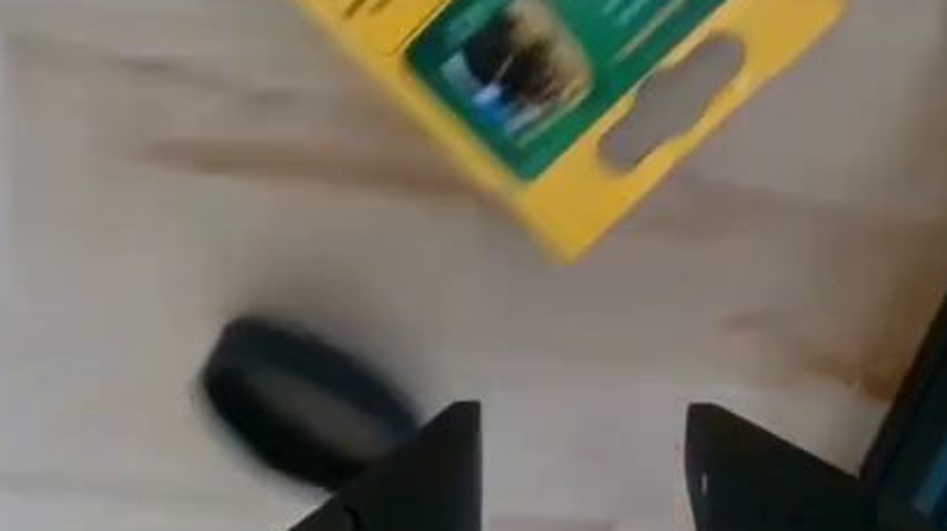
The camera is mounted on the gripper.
Is 4 centimeters more than the distance from the fingertips to the yellow packet at (525, 38)?
no

which way to nudge the arm for the small black clip at (301, 395), left or right
left

How far ahead, along the approach direction, is the small black clip at (301, 395) from the gripper fingers?
4.6 centimeters

